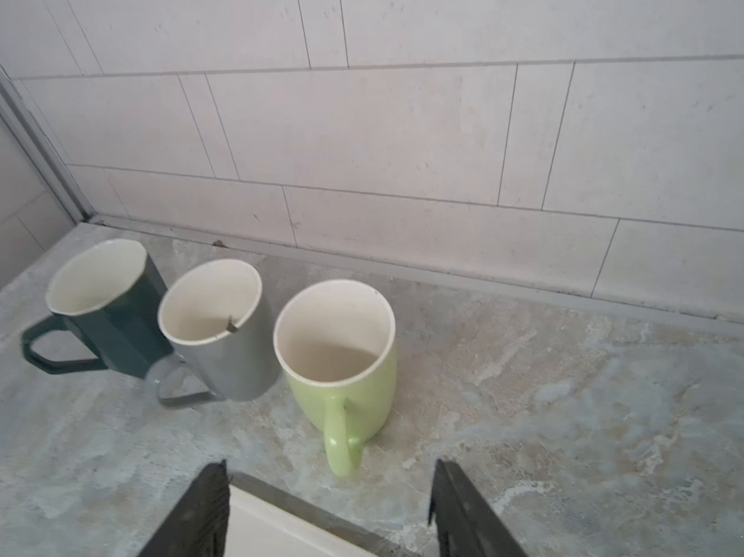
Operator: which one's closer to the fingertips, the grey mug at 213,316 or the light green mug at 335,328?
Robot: The light green mug.
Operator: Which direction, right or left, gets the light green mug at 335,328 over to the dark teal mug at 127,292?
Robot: Left.
